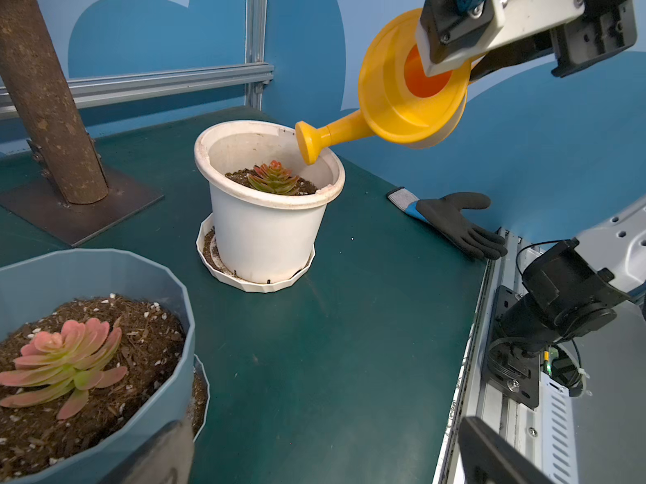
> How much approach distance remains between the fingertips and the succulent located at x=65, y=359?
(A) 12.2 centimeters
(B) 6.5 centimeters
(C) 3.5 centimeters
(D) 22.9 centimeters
B
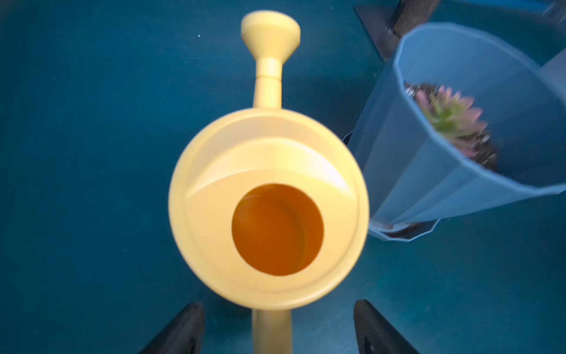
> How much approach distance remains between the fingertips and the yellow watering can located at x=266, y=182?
1.7 centimeters
